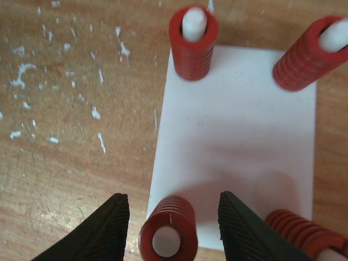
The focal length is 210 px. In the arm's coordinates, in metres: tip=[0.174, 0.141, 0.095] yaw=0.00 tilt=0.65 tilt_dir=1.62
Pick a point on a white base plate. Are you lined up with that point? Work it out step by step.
White base plate: pixel (234, 136)
Spot straight below the gripper: (179, 188)
Gap right in the picture ≈ 0.043 m
Gap up in the picture ≈ 0.039 m
Picture right, in the arm's axes = (cos(yaw), sin(yaw)) = (cos(0.00), sin(0.00)) = (1.000, 0.000)
Picture up, in the arm's axes = (-sin(yaw), cos(yaw)) = (0.000, 1.000)
Move = gap right × picture right + gap up × picture up = 0.043 × (1.000, 0.000) + 0.039 × (0.000, 1.000) = (0.043, 0.039) m
New position = tip + move = (0.174, 0.141) + (0.043, 0.039) = (0.217, 0.180) m
Length of the move = √(0.043² + 0.039²) = 0.058 m
Lined up (within 0.02 m)? 0.058 ≥ 0.02, so no
